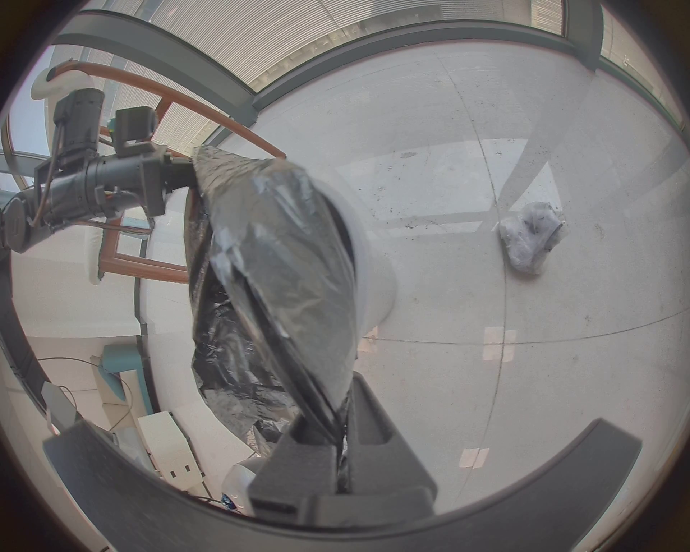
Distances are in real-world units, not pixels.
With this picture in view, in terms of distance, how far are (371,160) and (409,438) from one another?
627 mm

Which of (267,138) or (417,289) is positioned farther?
(267,138)

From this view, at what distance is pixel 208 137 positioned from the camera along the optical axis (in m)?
0.823

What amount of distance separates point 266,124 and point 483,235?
2.865 feet

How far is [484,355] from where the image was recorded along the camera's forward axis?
0.270m

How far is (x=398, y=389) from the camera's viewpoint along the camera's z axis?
1.086 feet

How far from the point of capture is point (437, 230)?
1.074 ft

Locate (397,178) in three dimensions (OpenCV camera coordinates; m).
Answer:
(0.111, -0.214, 0.366)

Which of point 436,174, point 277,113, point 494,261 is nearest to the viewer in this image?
point 494,261

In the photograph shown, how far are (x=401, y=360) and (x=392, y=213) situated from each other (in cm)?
29.6

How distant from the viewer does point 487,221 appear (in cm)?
28.5

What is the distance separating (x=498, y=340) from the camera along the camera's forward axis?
26.2cm

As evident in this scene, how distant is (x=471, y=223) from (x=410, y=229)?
4.59 inches

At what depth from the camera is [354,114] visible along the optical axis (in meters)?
0.423

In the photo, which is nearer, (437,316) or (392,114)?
(437,316)

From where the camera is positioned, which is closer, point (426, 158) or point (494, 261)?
point (494, 261)

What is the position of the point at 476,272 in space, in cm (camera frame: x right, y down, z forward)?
(23.4, -0.8, 29.1)

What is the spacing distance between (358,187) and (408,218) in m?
0.141

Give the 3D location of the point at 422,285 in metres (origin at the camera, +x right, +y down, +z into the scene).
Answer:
(0.143, 0.016, 0.334)

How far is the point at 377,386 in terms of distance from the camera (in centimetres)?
35.0

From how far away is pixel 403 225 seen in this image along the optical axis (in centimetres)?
35.8

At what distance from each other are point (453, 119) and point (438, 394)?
0.589m

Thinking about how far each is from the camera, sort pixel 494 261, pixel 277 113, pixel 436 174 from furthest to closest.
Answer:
pixel 277 113 → pixel 436 174 → pixel 494 261
